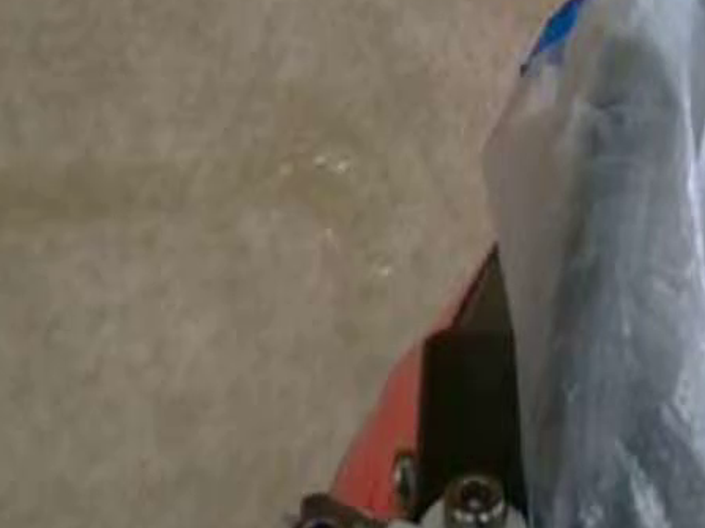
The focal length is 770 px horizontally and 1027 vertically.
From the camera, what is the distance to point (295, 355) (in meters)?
0.52

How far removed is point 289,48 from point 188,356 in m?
0.24

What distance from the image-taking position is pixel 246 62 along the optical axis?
2.113 ft

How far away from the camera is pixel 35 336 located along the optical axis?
49.9 centimetres

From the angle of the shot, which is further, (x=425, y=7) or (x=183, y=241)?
(x=425, y=7)

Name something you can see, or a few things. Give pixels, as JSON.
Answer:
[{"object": "bin", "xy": [628, 223]}]

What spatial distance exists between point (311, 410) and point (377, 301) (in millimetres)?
83

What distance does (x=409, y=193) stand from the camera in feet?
1.98

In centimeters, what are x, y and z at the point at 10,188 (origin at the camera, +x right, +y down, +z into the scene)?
(-22.4, -3.7, 55.0)

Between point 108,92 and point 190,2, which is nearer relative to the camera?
point 108,92

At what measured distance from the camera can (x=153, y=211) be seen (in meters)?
0.56

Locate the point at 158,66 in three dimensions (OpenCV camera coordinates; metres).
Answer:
(-0.146, -0.113, 0.626)

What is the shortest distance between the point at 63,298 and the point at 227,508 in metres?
0.15

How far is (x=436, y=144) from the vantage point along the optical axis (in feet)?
2.08

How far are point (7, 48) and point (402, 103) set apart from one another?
11.72 inches

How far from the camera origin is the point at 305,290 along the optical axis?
544 mm

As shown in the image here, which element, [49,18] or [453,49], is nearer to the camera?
[49,18]

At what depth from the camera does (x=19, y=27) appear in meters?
0.62
